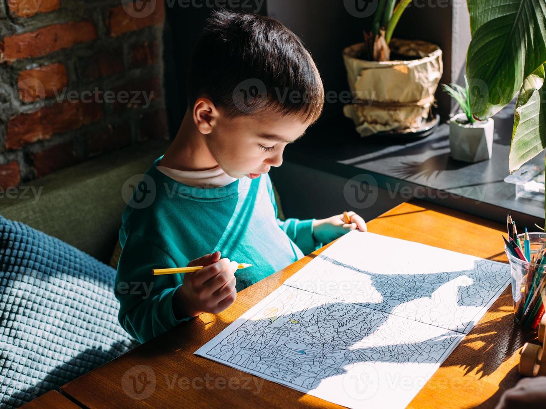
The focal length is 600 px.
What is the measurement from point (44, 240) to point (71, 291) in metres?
0.11

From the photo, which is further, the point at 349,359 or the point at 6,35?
the point at 6,35

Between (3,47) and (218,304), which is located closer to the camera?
(218,304)

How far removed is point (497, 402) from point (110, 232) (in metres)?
1.07

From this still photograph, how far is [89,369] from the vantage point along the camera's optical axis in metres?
1.10

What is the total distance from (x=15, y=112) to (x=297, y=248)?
73cm

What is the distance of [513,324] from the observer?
0.80 m

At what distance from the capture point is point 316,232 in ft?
3.74

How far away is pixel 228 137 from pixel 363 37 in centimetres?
91

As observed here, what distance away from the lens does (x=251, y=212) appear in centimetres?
105

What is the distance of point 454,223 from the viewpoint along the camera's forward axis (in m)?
1.11

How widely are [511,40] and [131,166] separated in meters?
1.00

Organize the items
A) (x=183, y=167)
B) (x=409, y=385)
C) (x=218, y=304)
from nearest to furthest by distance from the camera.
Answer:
1. (x=409, y=385)
2. (x=218, y=304)
3. (x=183, y=167)

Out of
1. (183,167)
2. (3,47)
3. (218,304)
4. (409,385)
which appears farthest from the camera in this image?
(3,47)

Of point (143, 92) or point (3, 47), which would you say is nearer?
point (3, 47)

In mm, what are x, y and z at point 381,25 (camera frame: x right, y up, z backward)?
(270, 447, -1500)

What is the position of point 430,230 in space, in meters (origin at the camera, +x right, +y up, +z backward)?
(0.28, -0.05, -1.08)

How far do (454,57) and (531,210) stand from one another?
0.57 metres

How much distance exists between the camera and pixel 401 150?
1.45 meters

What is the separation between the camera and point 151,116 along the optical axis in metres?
1.70

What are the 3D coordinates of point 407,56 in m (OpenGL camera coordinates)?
(0.34, 0.37, -1.52)

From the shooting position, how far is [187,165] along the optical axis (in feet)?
3.19

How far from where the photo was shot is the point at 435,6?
4.94ft
